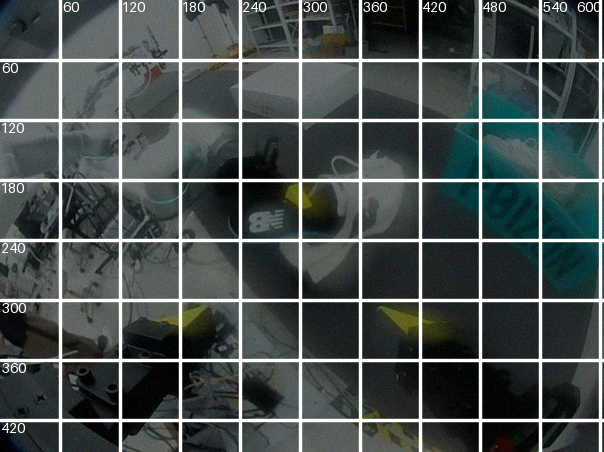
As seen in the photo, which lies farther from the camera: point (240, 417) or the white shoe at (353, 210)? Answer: point (240, 417)
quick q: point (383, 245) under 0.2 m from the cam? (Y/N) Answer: N
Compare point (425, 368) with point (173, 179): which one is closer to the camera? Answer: point (425, 368)
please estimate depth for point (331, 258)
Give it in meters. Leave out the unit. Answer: 0.358
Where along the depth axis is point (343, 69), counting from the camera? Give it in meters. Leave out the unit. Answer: 0.598
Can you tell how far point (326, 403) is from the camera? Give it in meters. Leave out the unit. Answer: 0.779
